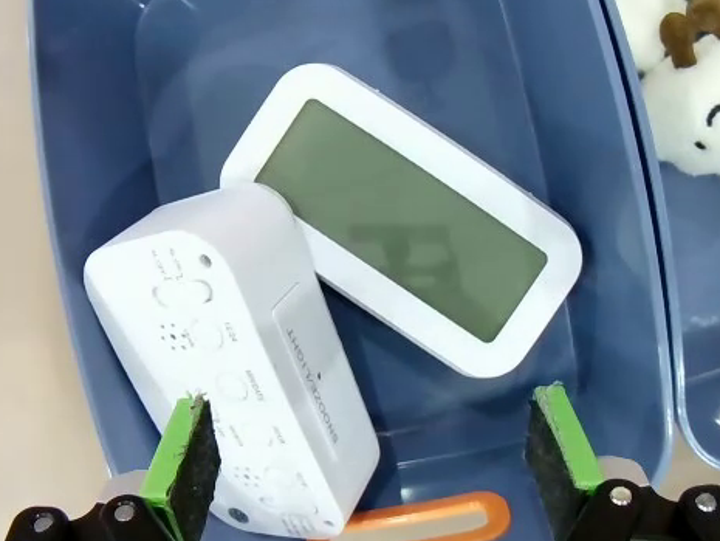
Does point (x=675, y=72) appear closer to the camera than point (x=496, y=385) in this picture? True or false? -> true
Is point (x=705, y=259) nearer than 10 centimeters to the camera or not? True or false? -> false
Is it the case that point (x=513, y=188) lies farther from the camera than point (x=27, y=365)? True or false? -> false
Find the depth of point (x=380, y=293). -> 20.6 centimeters
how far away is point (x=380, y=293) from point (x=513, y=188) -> 6.3 centimeters
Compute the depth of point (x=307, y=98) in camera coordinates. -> 20.1 centimeters
